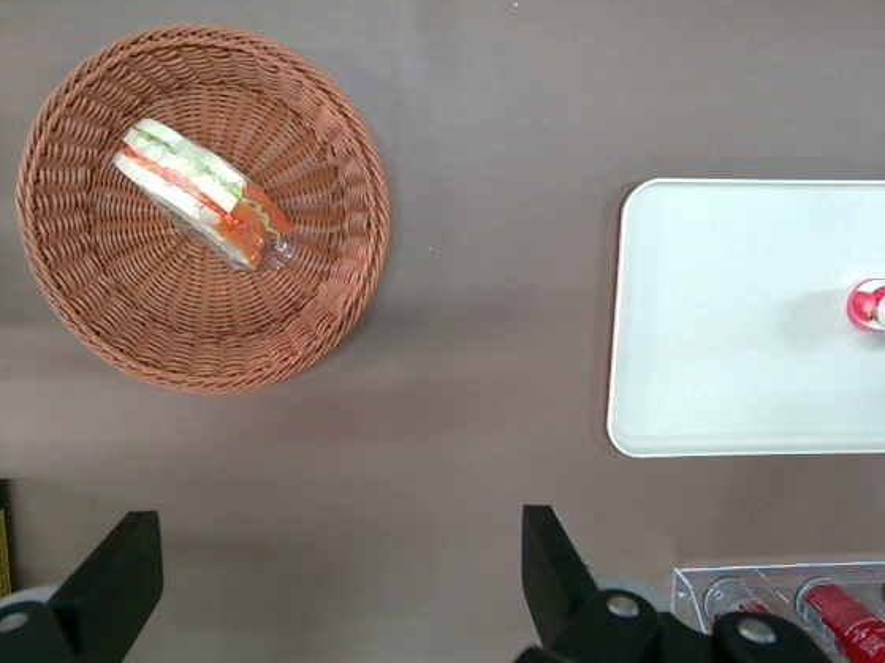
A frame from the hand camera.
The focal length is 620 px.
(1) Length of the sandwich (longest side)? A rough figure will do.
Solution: around 16 cm
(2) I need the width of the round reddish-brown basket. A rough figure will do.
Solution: around 30 cm
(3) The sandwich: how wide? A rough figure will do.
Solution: around 6 cm
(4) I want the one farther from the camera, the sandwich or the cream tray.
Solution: the cream tray
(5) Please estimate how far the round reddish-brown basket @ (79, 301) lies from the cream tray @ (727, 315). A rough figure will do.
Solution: around 58 cm
